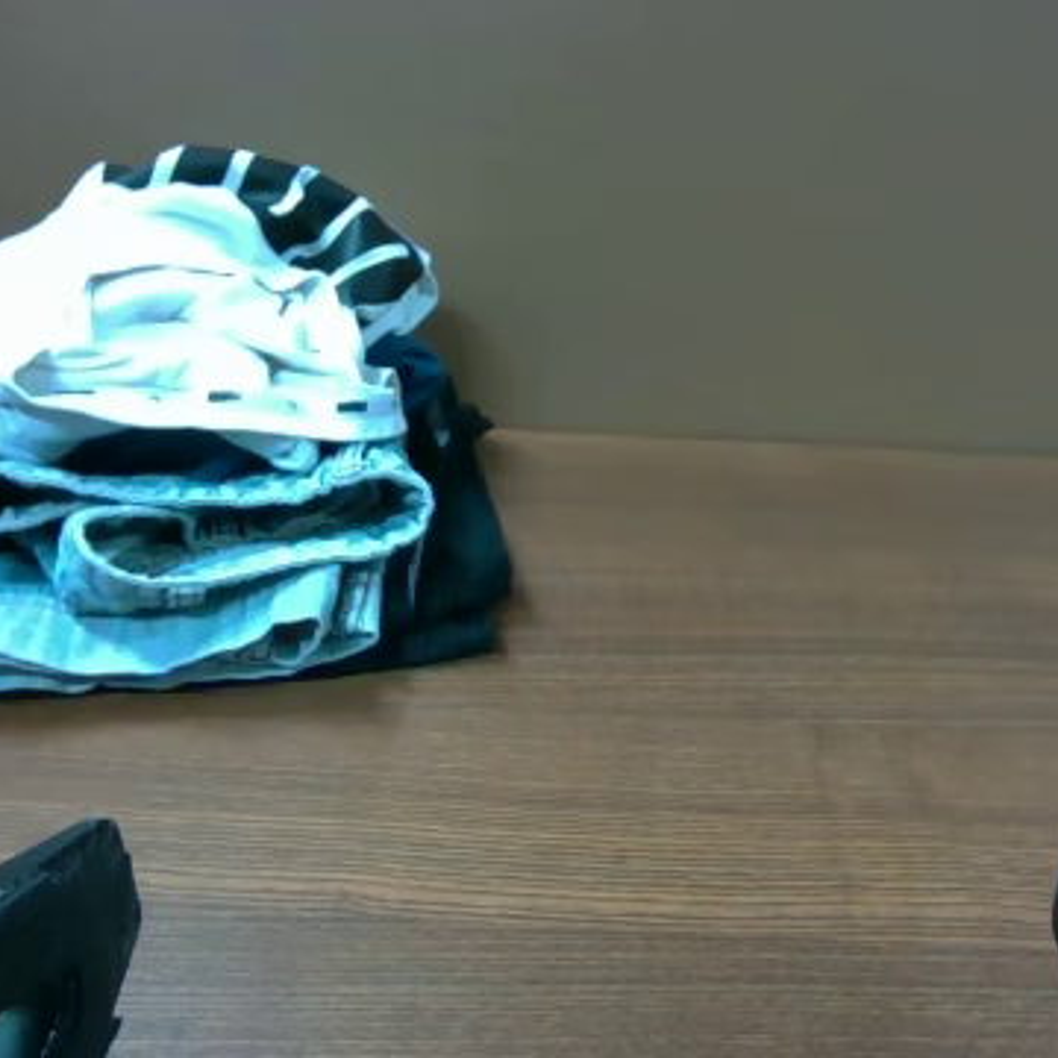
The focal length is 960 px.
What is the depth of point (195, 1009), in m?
0.264
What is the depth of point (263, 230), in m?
0.448
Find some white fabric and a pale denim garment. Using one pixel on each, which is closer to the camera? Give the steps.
White fabric: at (127, 318), depth ≈ 38.6 cm
Pale denim garment: at (69, 583), depth ≈ 35.1 cm
Comparison: 35.1 < 38.6
Closer: pale denim garment
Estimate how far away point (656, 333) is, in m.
0.597
